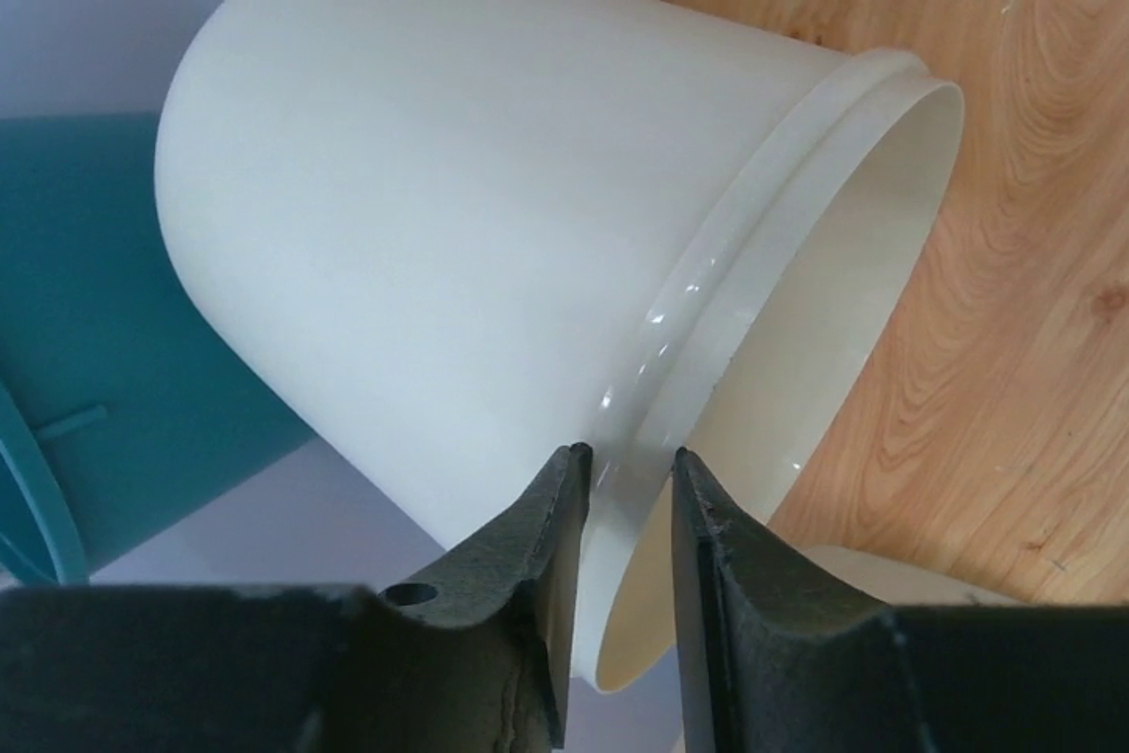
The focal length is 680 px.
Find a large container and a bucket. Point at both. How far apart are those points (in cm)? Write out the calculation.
Large container: at (499, 196), depth ~ 15.9 cm
Bucket: at (121, 419), depth ~ 29.9 cm
Offset across the image ~ 20.6 cm
Depth offset = 29.9 - 15.9 = 14.0 cm
Total distance = sqrt(offset across the image**2 + depth offset**2) = sqrt(20.6**2 + 14.0**2) = 24.9 cm
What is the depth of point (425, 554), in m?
0.60
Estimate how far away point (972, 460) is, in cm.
33.9
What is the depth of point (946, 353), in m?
0.32
